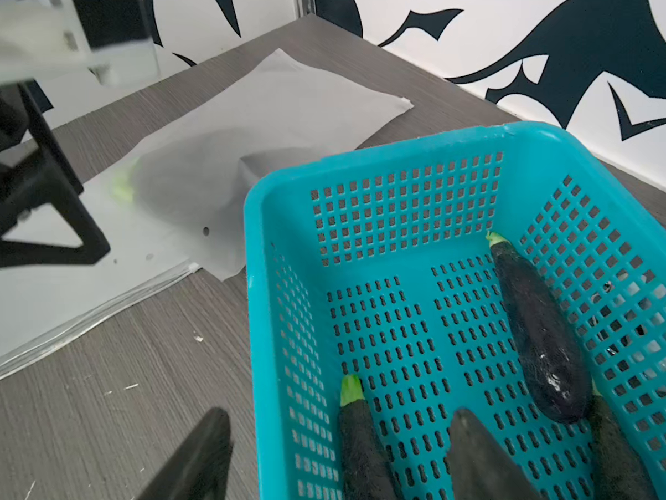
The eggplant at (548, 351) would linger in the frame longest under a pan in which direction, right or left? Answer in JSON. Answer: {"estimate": "right"}
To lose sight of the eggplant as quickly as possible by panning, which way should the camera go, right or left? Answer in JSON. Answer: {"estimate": "left"}
